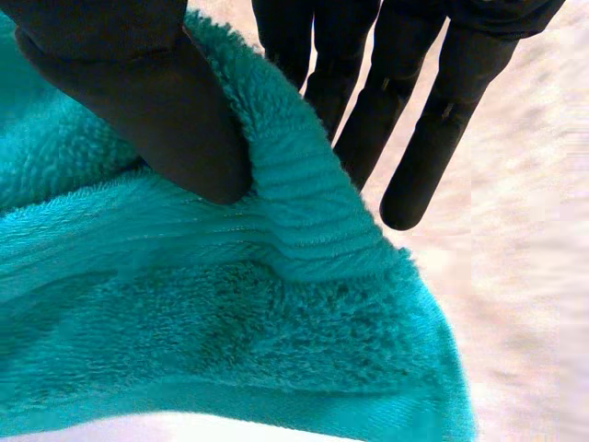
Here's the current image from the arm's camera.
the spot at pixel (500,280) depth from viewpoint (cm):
50
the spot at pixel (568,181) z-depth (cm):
46
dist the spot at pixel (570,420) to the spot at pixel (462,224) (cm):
28
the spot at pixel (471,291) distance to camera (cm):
52
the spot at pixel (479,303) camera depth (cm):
51
